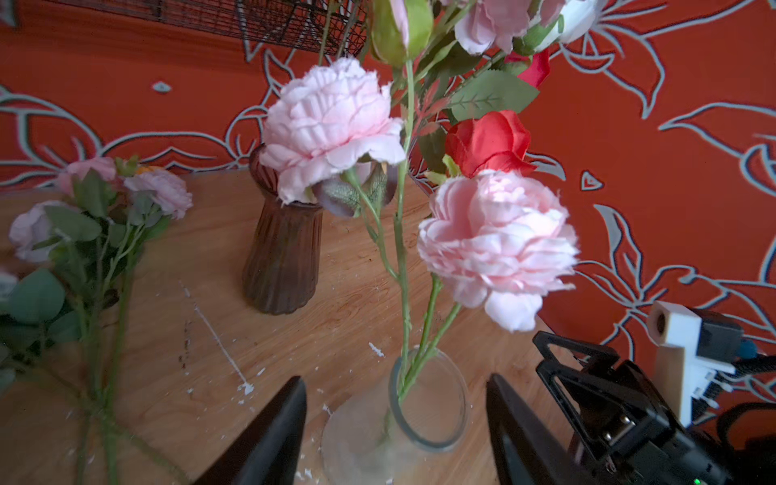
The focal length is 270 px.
> Judging sizes from this photo as if everything were the same distance away, would you overestimate or underestimate the size of the pink peony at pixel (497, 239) relative to the vase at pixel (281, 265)?
overestimate
> Would light from a torch held at the vase have to travel left or right across the picture to reach the red rose at pixel (489, 142)?
right
> If the wrist camera were aimed at the vase, which way should it pan to aim at the pink peony, right or left?
right
> When a scanner sweeps this picture from top to bottom, does it reach the pink peony earlier than the red rose at pixel (489, 142)?
no
> With one ping from a sonar on the camera, would it pick up the echo off the vase before the one off the red rose at pixel (489, 142)?
no
> Would at least one of these be false in the camera view: 'the pink peony is left of the gripper', 'the gripper is right of the pink peony'?
yes
